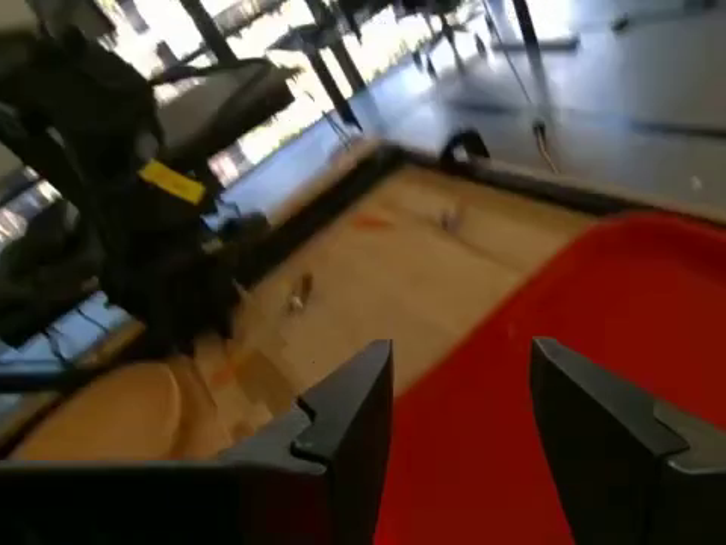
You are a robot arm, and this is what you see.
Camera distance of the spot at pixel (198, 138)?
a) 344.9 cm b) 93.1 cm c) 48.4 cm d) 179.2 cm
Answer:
b
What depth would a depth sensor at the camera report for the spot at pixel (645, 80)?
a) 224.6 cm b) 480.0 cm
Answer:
a
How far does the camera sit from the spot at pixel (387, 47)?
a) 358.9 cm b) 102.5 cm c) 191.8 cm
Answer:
a
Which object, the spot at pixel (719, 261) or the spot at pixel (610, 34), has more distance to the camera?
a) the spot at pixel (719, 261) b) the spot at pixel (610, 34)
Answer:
b
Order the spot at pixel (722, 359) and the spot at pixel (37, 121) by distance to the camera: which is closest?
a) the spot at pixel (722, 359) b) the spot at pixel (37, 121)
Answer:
a
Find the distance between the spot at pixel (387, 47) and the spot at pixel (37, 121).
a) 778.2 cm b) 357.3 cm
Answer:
b
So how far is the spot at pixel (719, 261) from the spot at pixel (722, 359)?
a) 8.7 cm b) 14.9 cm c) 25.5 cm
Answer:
a
